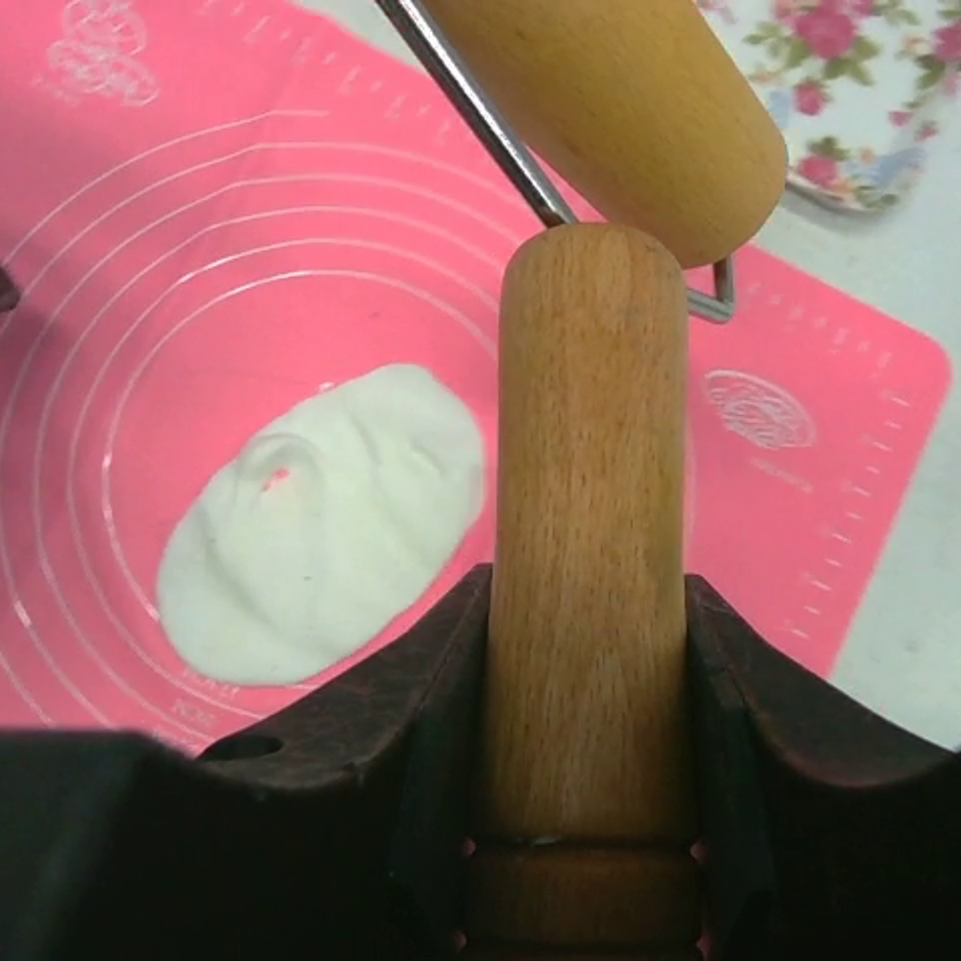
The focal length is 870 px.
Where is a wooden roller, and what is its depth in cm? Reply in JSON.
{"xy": [581, 869], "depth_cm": 9.5}
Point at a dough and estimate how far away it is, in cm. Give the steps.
Position in the image: (323, 529)
Opposite edges: (189, 664), (455, 398)
Size in pixels = √((455 - 189)² + (664 - 398)²) = 376 px
Real size ≈ 12.7 cm
Depth = focal length × real size / size in pixels = 870 × 12.7 / 376 = 29.4 cm
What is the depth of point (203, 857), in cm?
4.3
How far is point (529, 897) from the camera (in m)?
0.095
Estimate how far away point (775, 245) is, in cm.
33.3
